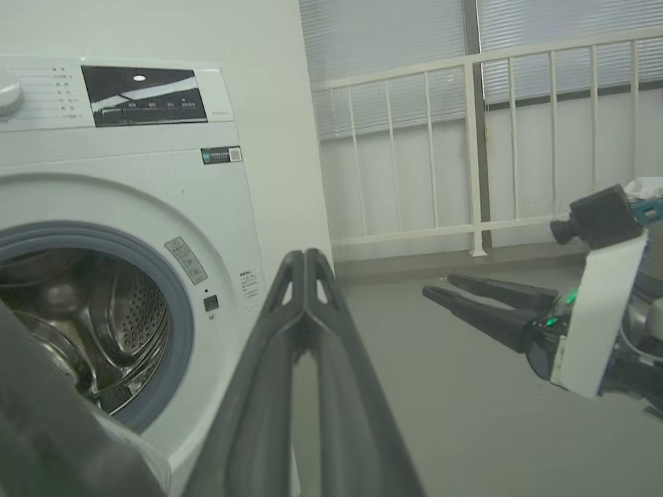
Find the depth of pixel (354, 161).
2149 mm
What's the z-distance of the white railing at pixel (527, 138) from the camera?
2079 mm
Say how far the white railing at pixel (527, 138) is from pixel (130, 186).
2264 mm
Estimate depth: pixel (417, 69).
2044 mm
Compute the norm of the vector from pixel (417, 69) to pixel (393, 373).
1783 mm
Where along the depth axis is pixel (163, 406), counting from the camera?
515 mm
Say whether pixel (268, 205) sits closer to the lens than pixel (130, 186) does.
no
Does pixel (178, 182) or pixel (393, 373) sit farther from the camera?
pixel (393, 373)
